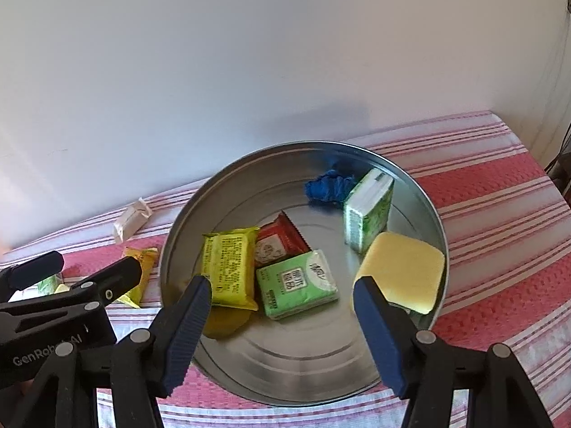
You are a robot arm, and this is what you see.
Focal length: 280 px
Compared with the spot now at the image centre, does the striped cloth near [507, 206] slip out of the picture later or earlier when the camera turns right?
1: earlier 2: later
2
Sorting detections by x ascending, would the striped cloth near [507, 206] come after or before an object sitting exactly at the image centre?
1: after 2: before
1
